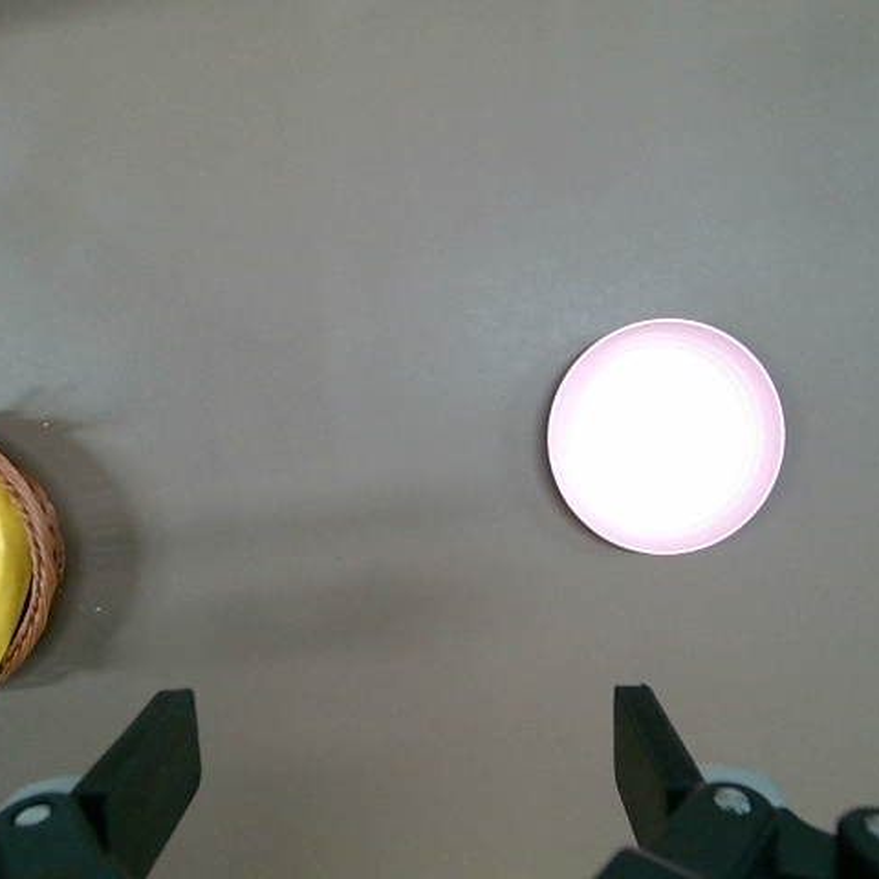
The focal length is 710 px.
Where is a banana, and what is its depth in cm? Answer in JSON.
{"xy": [2, 568], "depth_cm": 57.1}
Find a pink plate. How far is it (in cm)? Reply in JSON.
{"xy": [665, 434], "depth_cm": 60.8}
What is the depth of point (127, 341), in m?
0.623
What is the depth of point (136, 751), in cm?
12.2
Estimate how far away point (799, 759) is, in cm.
62.5
